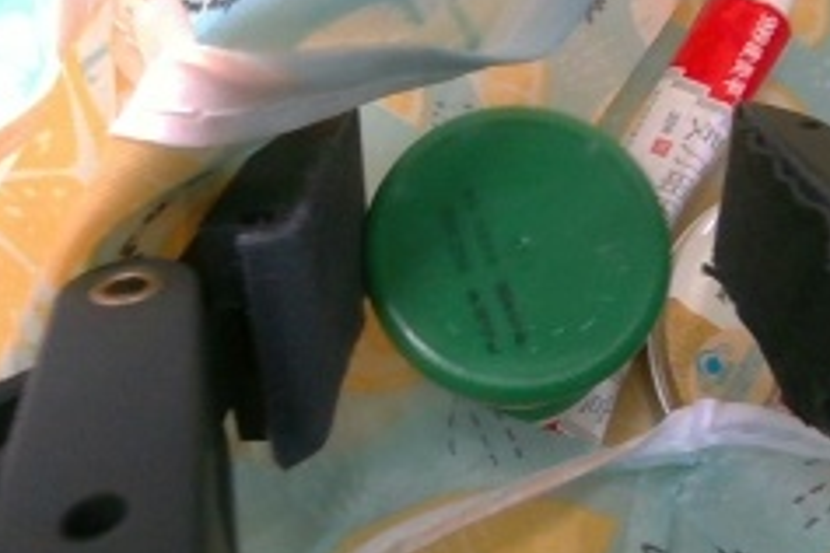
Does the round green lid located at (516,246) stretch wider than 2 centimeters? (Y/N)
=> Y
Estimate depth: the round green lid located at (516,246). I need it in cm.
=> 9.4 centimeters
